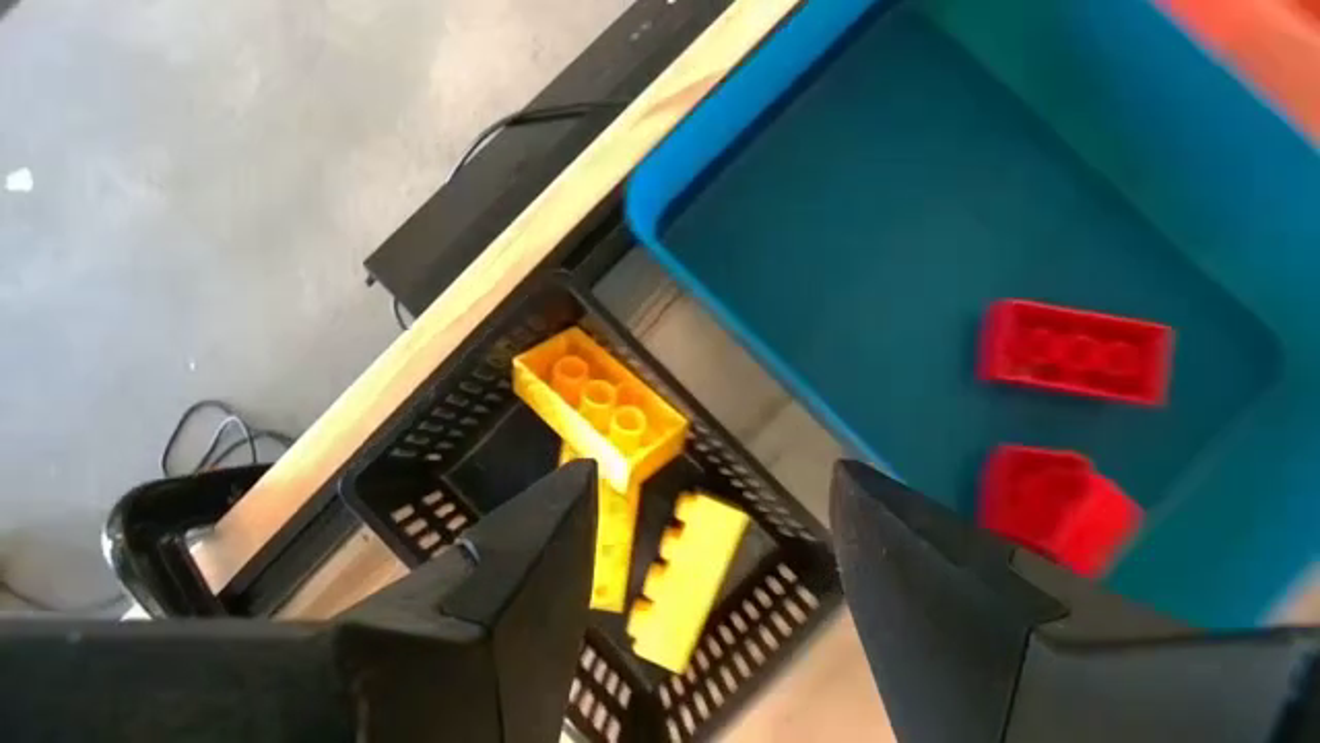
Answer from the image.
farther from viewpoint the yellow brick at (698, 545) vs the blue bin at (951, 155)	The blue bin.
depth reading for the black basket at (465, 446)	27.9 centimetres.
true width of the yellow brick at (698, 545)	2.7 centimetres.
distance between the blue bin at (951, 155) and the yellow brick at (698, 545)	20.3 centimetres.
the yellow brick at (698, 545) long side	6.4 centimetres.
required jaw opening for the red block at (1061, 349)	3.2 centimetres.
